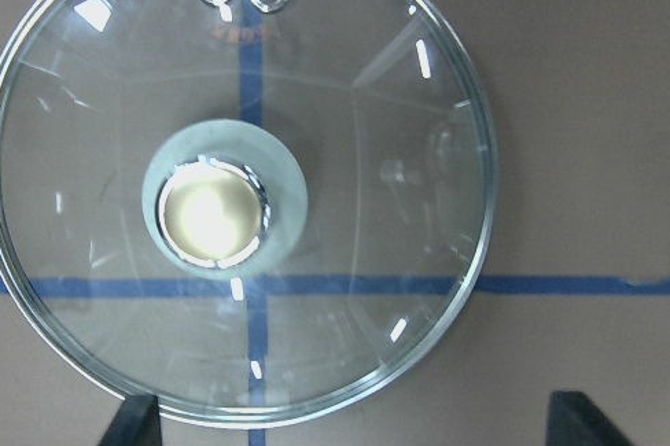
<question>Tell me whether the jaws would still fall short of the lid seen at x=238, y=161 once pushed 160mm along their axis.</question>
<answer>No.</answer>
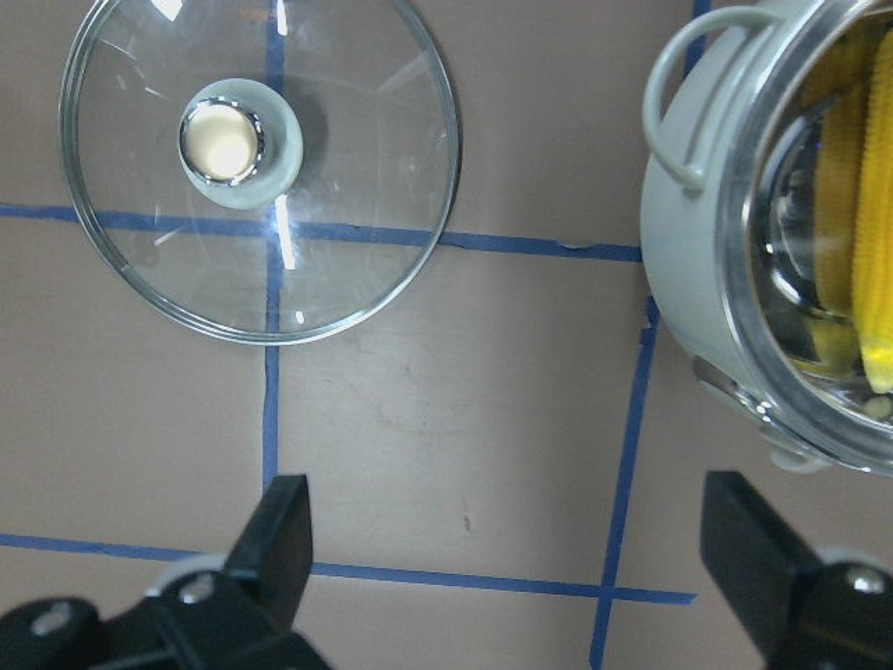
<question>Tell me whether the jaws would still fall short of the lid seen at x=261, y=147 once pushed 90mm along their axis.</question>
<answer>Yes.</answer>
